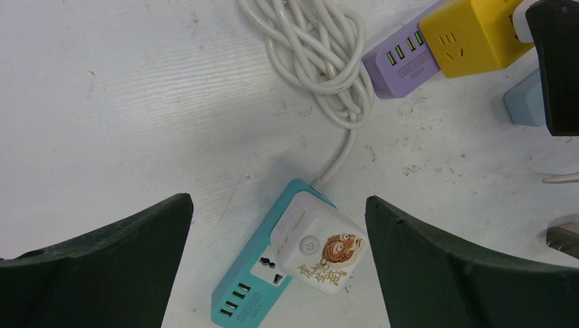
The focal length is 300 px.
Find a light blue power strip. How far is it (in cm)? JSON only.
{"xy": [244, 296], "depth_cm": 28.2}
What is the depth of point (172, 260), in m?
0.13
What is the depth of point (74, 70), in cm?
24.1
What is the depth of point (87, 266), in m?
0.07
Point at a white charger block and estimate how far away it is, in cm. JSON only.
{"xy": [320, 244], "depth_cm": 21.6}
